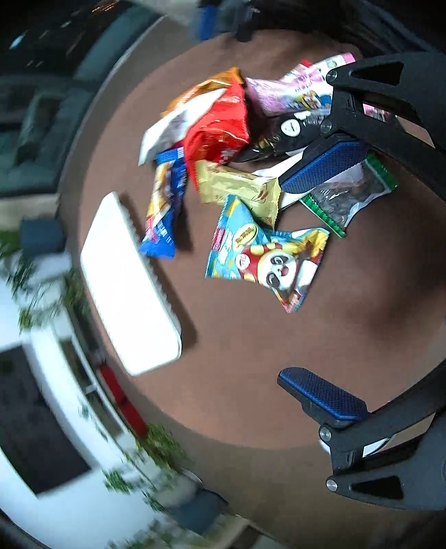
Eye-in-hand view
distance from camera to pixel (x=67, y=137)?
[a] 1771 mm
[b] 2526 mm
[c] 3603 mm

a

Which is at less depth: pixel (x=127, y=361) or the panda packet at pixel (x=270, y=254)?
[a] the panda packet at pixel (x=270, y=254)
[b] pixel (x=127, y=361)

a

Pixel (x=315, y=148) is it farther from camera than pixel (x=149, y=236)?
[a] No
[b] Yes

a

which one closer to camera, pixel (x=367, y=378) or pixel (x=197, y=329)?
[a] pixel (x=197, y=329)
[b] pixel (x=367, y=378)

b

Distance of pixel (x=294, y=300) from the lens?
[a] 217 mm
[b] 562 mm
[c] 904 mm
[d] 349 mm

a

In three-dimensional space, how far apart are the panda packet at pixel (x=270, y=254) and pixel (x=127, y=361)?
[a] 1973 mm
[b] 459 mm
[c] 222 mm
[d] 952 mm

b

